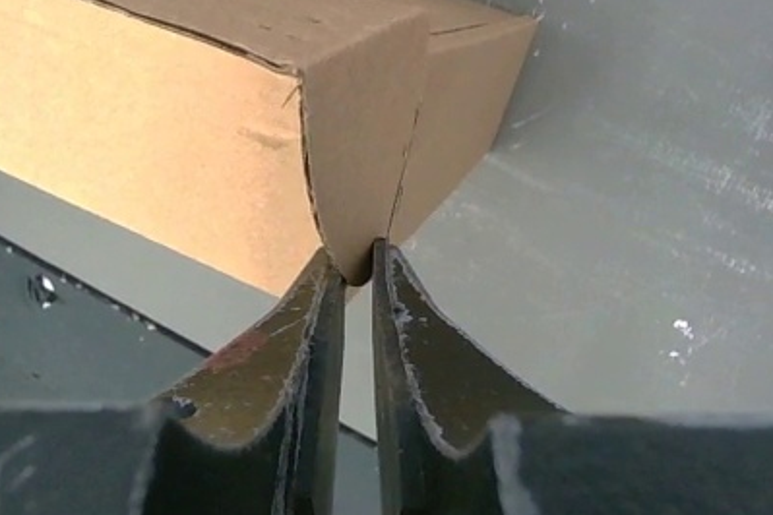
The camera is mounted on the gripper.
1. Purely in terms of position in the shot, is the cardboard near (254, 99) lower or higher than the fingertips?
Higher
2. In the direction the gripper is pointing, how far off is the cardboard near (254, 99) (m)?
~0.024 m
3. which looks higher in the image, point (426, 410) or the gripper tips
The gripper tips
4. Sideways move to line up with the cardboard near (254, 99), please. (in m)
Left: 0.020 m
